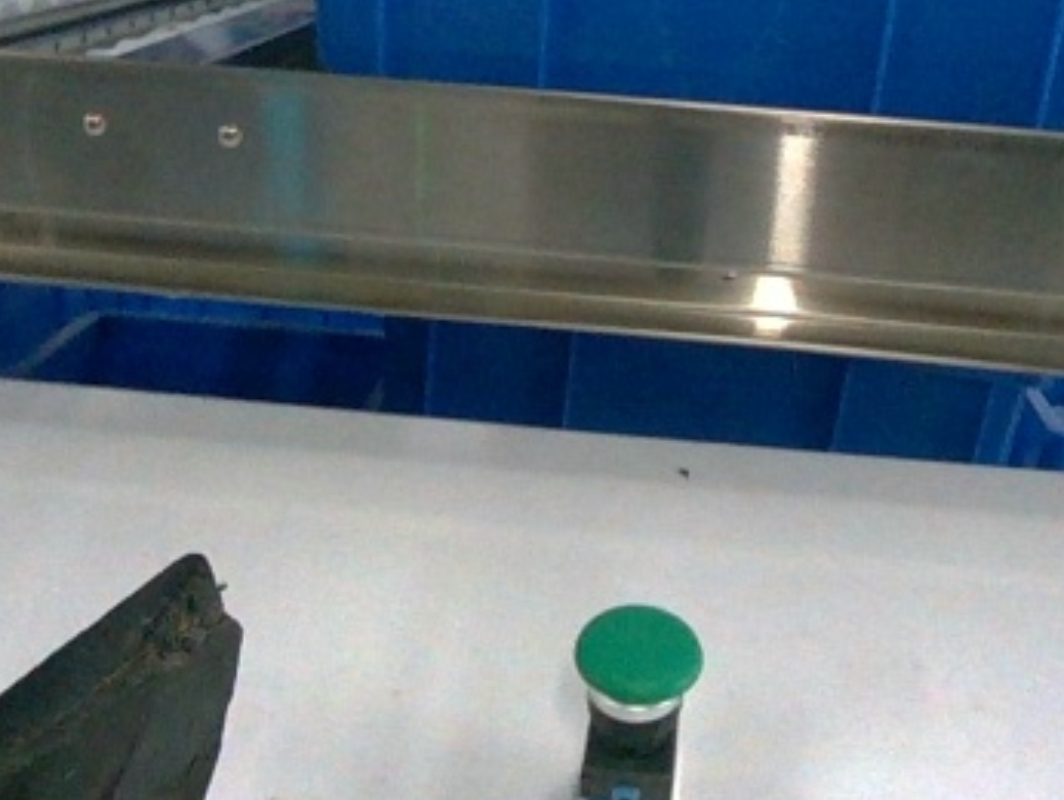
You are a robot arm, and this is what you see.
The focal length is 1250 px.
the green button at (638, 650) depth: 0.37 m
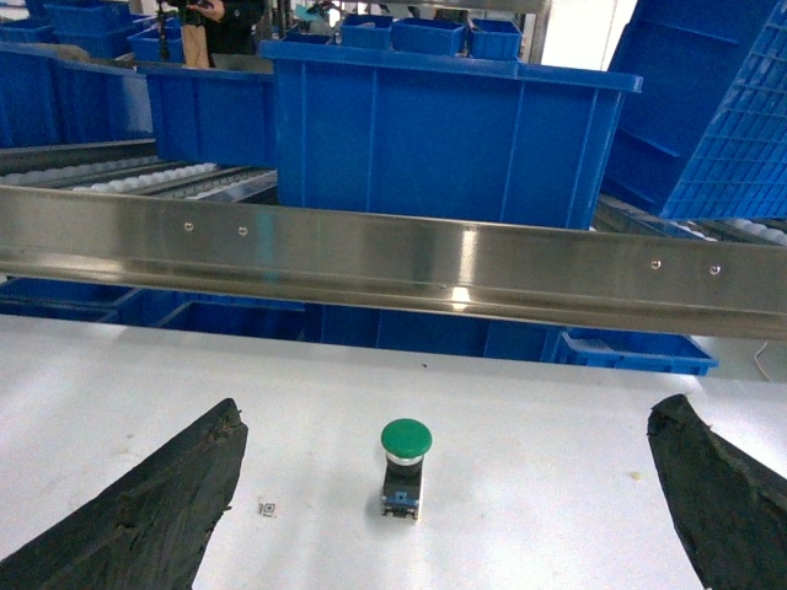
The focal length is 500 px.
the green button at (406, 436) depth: 0.37 m
